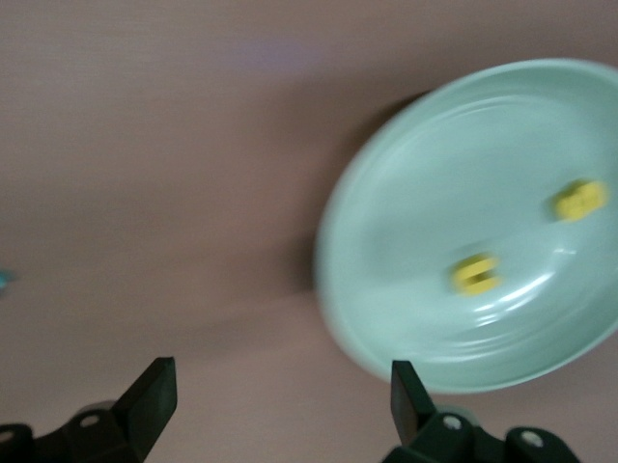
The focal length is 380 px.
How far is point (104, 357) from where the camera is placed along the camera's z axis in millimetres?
247

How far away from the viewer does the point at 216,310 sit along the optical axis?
0.778 feet

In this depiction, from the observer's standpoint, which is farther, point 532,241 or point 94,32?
point 532,241

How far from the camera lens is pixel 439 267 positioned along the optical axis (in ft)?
0.755

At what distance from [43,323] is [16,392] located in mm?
66

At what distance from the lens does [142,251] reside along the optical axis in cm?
21.8

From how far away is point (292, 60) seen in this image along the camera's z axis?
7.13 inches

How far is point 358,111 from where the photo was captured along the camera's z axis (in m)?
0.193

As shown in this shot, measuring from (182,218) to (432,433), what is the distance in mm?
165

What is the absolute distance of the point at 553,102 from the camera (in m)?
0.189

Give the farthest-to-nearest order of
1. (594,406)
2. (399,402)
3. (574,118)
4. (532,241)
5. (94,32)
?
(594,406), (532,241), (574,118), (94,32), (399,402)

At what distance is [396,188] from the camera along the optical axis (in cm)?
20.6

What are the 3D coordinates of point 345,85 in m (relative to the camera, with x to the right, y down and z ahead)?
(0.017, -0.074, 0.187)

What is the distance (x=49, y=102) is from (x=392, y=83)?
17.0cm

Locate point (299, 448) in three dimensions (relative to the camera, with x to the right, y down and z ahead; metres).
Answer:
(-0.009, 0.172, 0.296)

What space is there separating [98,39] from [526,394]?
14.22 inches

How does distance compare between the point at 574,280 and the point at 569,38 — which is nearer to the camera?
the point at 569,38

